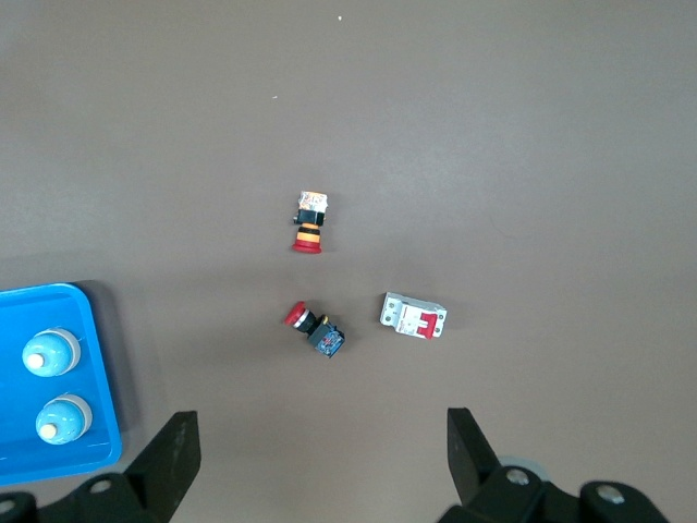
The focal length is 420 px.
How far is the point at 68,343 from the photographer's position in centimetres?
56.1

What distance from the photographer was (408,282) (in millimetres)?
571

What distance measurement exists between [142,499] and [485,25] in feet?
1.974

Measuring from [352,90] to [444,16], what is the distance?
0.488ft

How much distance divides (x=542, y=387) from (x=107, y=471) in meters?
0.638

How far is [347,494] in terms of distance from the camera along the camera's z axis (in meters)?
0.609

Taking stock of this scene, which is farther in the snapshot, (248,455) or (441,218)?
(248,455)

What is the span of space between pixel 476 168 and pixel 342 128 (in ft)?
0.601

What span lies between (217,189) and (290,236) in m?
0.115

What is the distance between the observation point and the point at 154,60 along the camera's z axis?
53.8 cm

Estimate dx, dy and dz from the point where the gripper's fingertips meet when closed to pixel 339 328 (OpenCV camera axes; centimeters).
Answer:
(-0.5, 3.0, 41.6)

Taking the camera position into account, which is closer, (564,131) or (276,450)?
(564,131)

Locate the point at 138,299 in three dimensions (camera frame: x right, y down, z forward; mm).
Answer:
(-291, 49, 575)

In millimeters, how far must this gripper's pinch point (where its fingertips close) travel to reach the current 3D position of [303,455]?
493

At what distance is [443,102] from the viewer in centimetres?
54.3

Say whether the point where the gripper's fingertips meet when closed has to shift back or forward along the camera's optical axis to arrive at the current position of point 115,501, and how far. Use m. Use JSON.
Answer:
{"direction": "back", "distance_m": 0.067}

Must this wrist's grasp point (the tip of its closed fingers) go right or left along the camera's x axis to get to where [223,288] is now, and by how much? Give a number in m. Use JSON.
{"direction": "left", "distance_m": 0.162}

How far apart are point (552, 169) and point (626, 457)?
0.426 m

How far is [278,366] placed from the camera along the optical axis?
0.586m

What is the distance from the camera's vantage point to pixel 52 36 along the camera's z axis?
21.06 inches

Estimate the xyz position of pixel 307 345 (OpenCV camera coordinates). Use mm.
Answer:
(-60, 114, 582)

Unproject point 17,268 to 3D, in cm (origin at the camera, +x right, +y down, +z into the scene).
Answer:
(-45.4, 0.7, 56.9)

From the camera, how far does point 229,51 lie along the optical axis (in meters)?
0.537

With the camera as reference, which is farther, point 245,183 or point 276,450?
point 276,450

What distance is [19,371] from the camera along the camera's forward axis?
0.585 m
